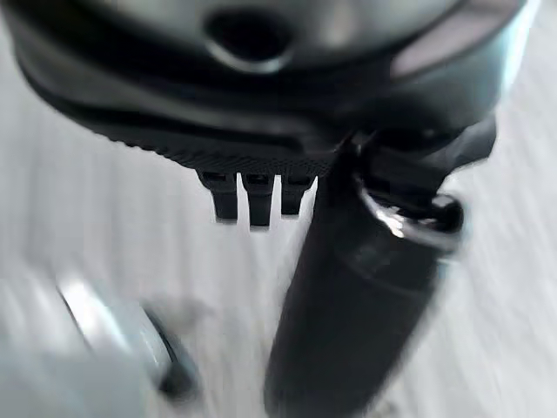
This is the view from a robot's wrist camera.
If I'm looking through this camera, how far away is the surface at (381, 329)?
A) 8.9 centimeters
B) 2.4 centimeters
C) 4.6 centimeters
A)
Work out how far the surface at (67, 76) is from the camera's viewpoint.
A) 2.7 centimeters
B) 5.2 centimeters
B)
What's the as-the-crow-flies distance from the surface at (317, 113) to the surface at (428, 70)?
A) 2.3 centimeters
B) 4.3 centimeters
A)
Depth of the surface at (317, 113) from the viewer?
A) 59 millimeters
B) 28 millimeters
A)
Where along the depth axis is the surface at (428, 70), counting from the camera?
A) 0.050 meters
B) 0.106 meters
A)
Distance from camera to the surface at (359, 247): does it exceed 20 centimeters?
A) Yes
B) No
B)
